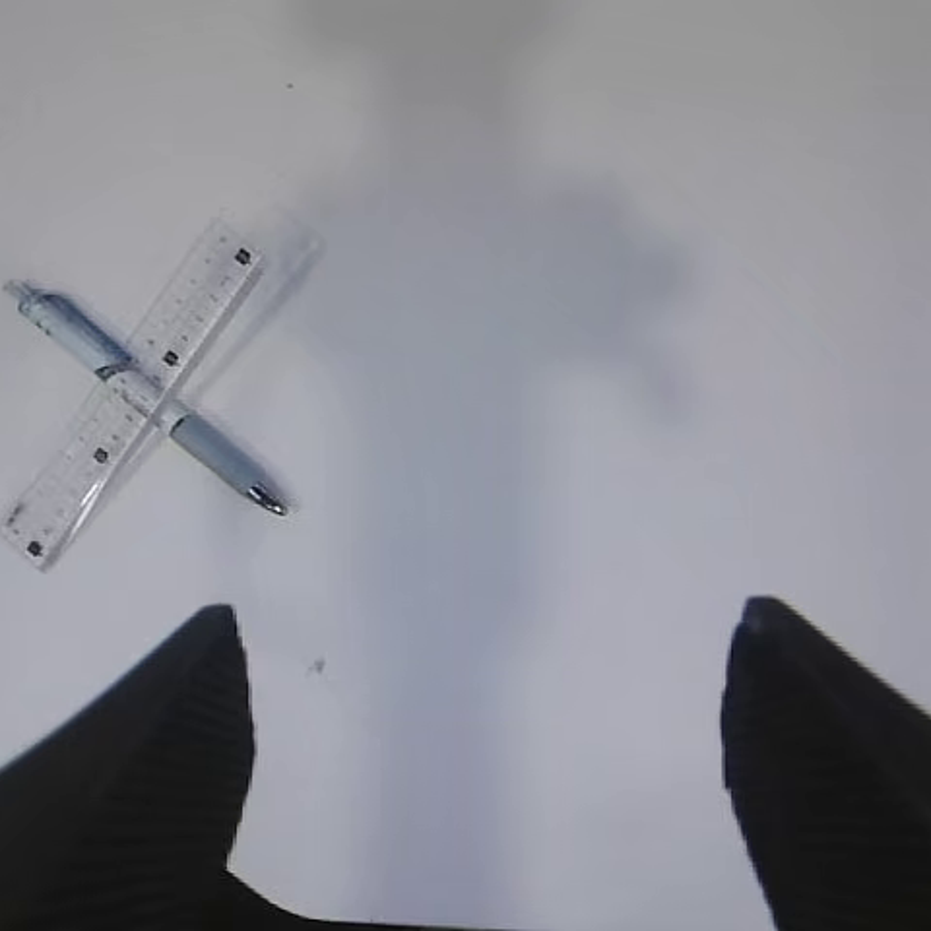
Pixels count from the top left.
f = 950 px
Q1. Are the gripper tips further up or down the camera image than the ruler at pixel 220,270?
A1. down

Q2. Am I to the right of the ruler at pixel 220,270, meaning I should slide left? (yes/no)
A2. yes

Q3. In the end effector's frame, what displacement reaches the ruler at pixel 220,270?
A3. 3.7 inches to the left, 0.9 inches down, 10.3 inches forward

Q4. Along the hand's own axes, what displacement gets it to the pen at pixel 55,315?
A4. 6.5 inches to the left, 1.8 inches down, 10.8 inches forward

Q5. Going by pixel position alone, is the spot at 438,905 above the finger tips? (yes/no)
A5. no

